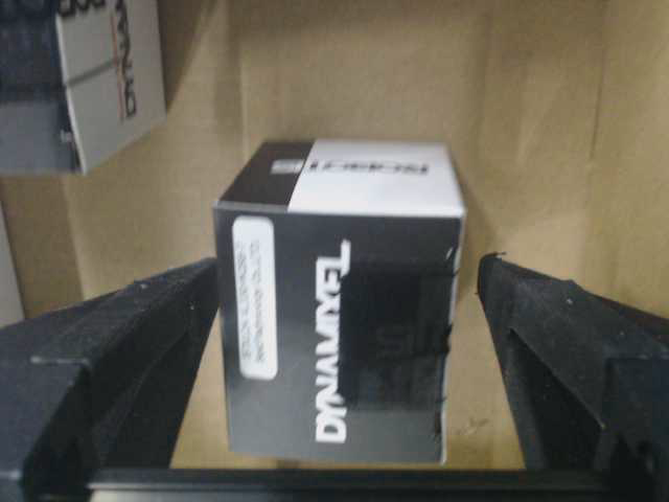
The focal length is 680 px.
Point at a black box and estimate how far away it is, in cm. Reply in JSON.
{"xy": [340, 232], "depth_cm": 12.8}
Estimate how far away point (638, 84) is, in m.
0.145
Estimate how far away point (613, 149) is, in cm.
16.2
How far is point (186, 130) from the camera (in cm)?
17.9
